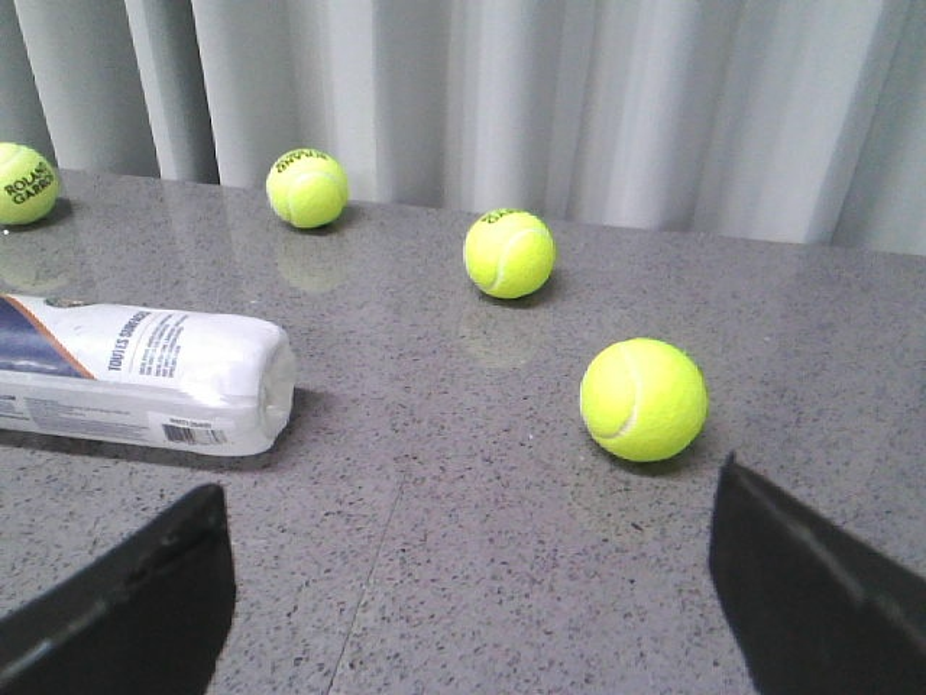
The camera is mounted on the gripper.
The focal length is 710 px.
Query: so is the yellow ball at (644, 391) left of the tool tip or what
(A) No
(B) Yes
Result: (A)
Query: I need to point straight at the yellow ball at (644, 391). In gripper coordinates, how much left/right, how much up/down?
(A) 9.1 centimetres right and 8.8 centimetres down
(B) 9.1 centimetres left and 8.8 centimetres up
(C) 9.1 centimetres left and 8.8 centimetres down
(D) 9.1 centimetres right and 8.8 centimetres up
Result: (A)
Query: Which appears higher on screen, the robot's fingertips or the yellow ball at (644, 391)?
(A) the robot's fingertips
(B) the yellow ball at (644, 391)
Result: (B)
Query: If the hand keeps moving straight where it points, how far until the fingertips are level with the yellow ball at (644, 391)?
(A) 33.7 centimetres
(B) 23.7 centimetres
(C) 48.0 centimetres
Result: (B)
